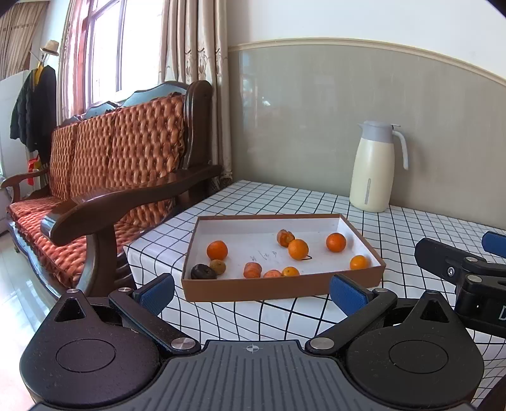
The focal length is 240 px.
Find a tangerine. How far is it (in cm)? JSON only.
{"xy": [217, 250], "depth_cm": 43.4}
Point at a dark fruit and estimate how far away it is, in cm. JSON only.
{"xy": [201, 271], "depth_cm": 36.9}
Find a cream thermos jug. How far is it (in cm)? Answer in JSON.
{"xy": [373, 168], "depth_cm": 61.8}
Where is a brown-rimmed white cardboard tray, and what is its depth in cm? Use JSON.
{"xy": [248, 237], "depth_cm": 52.5}
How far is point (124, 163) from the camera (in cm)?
93.1
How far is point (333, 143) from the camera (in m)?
0.78
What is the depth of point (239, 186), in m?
0.87
